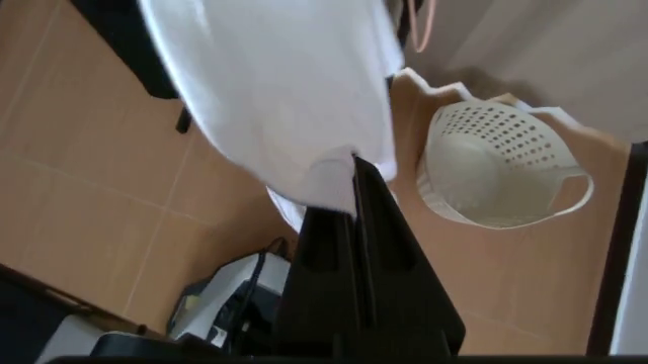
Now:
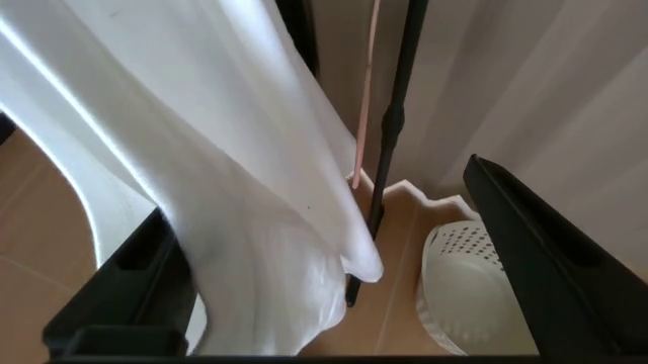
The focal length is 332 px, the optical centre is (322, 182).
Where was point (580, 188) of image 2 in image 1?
[583, 64]
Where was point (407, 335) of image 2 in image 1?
[408, 207]
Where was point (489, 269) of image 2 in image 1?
[484, 147]
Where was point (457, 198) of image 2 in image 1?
[458, 85]
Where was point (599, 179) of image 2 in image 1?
[604, 53]
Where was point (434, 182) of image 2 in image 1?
[440, 66]
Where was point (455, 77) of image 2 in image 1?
out of view
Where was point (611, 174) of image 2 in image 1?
[616, 47]
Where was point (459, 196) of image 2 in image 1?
[460, 83]
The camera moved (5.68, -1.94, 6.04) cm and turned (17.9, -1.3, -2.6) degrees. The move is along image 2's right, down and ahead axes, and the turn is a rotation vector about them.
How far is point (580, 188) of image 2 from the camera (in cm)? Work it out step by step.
Same point in image 1: (583, 64)
Lens distortion: small
With the camera's turn undone = (583, 64) rotated by (-17.9, 1.3, 2.6) degrees = (584, 183)
Disparity in y = 183 - 188 = -5 px, too small to triangulate
Depth by eye: about 93.2 cm
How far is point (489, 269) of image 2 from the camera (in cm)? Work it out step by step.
Same point in image 1: (484, 147)
Lens distortion: small
With the camera's turn undone = (484, 147) rotated by (-17.9, 1.3, 2.6) degrees = (496, 260)
Disparity in y = 260 - 269 = -9 px, too small to triangulate
Depth by eye: about 115.2 cm
